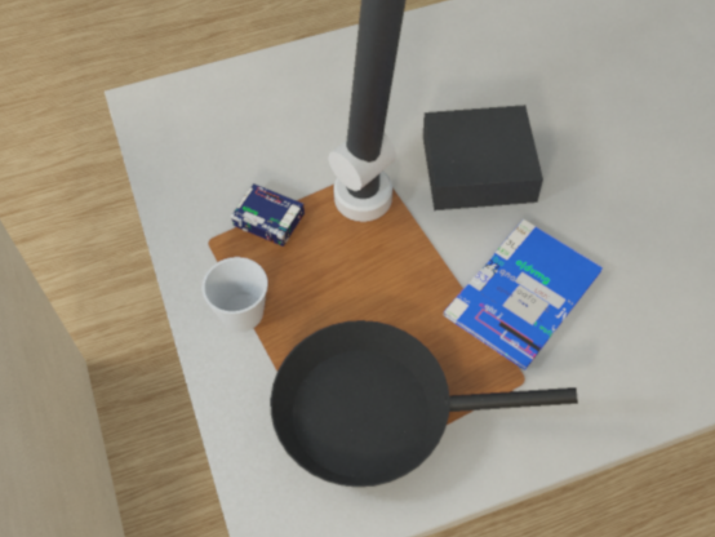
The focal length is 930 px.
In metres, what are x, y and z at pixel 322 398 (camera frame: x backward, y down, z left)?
(-1.290, 0.179, 0.049)

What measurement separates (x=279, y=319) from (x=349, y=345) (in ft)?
0.375

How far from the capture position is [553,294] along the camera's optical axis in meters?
1.362

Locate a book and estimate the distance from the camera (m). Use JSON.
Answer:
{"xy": [523, 293], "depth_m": 1.364}

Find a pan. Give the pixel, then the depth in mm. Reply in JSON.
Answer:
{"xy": [372, 403], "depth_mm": 1285}

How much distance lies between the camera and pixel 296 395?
129.3 cm

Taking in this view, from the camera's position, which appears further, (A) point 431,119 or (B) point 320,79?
(B) point 320,79

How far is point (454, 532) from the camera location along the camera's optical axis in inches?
81.93

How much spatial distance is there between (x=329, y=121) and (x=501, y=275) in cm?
40.6

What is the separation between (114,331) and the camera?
2.364 meters

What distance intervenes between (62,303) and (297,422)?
4.355ft

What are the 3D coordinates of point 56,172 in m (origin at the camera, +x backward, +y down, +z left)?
(-2.632, -0.270, 0.847)

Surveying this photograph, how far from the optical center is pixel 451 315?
4.420 ft

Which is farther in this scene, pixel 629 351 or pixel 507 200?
pixel 507 200

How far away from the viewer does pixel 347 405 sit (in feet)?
4.211

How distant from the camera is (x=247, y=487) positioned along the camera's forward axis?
1234mm

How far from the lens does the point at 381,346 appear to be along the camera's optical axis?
1319 mm

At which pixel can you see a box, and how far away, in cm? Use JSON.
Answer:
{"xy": [267, 214], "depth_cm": 142.3}

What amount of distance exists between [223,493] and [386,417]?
0.238 meters

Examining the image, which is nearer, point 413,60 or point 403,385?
point 403,385
